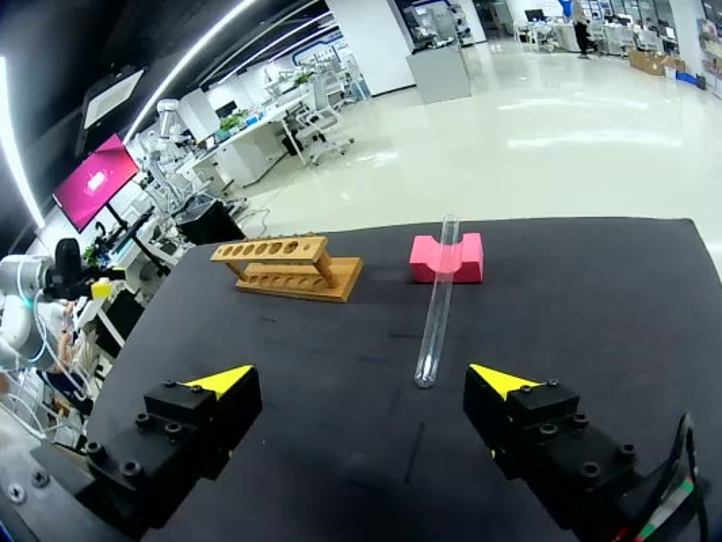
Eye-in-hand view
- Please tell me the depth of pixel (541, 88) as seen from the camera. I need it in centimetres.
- About 247.1 centimetres.
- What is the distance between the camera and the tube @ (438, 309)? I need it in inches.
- The tube @ (438, 309) sits about 11.6 inches away.
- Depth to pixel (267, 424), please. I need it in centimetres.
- Depth: 28.2 centimetres.
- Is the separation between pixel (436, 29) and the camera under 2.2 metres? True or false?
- False
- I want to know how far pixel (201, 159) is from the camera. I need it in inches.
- Looks like 125.0 inches.
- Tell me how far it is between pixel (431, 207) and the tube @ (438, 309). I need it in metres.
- roughly 1.587 metres
